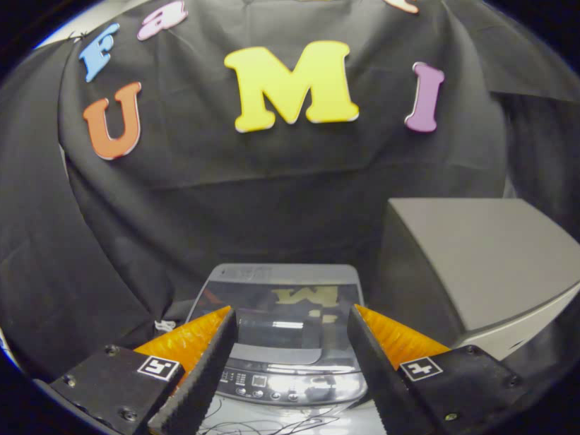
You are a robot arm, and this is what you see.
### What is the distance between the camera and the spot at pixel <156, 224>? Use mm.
670 mm

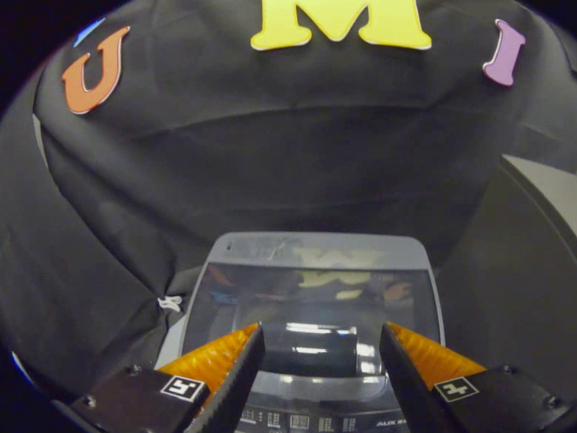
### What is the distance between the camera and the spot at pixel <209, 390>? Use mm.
68 mm

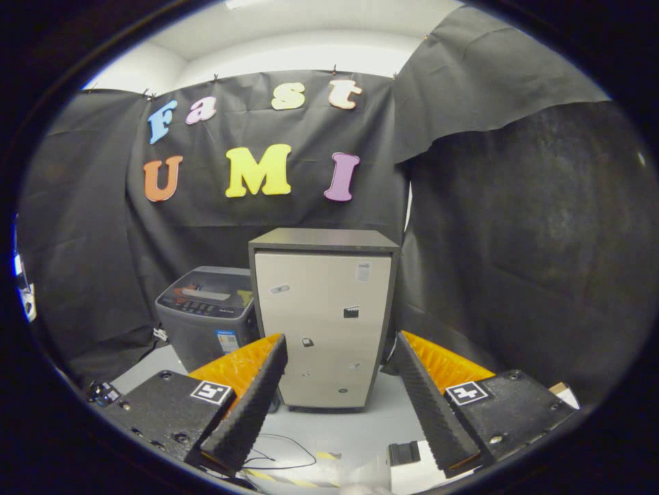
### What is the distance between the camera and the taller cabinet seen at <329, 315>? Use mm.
517 mm

